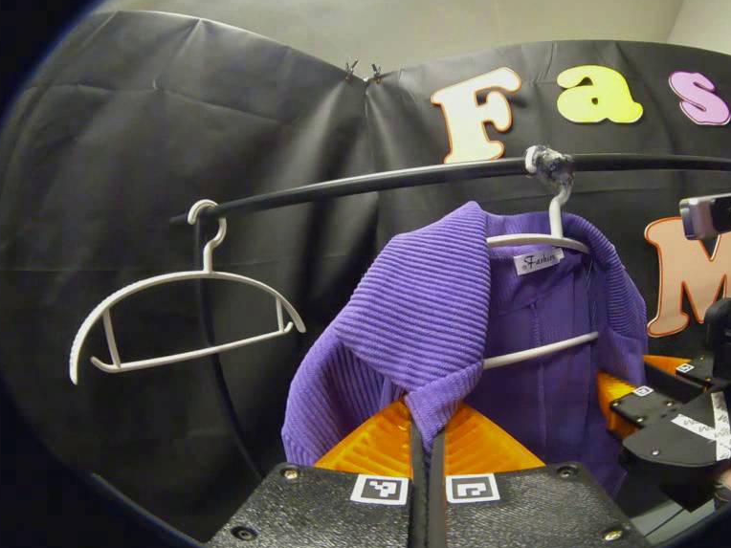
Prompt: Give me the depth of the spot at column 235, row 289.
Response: About 56.7 cm.

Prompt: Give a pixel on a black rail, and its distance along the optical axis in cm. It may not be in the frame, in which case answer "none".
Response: column 391, row 179, 24.2 cm

